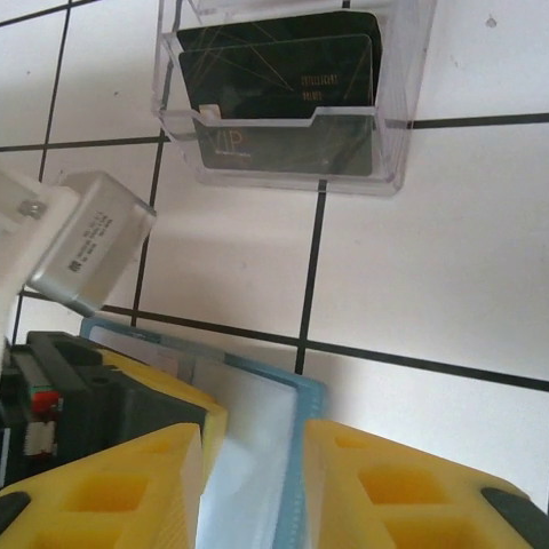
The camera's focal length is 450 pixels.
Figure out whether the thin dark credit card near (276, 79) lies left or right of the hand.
The answer is right.
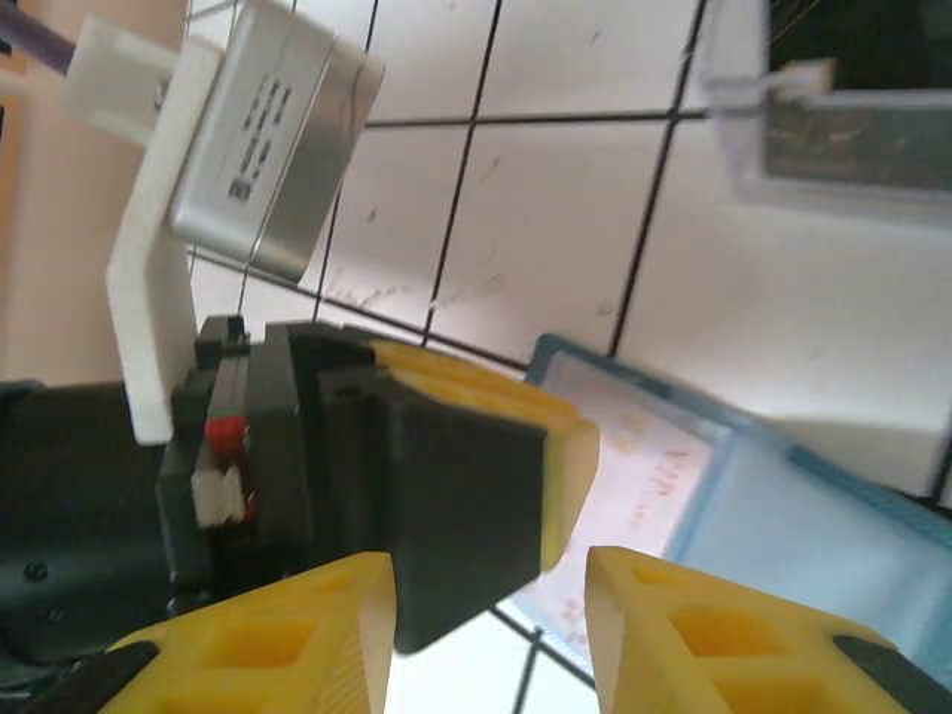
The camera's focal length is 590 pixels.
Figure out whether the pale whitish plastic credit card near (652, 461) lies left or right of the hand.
The answer is right.
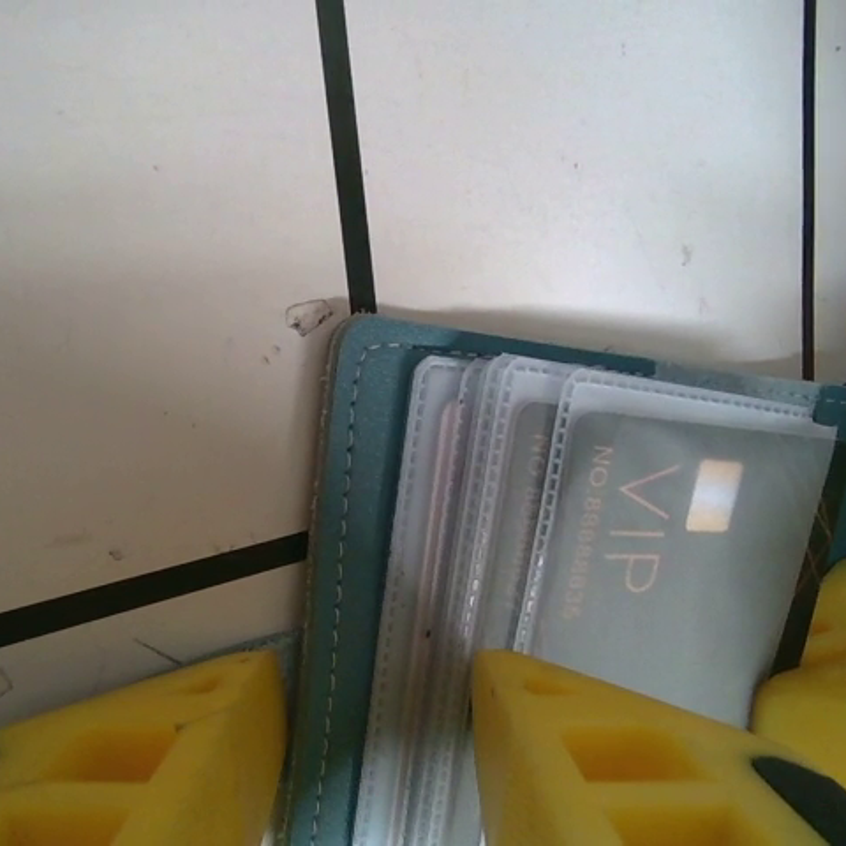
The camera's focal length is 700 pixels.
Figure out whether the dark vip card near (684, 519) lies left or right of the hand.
The answer is right.
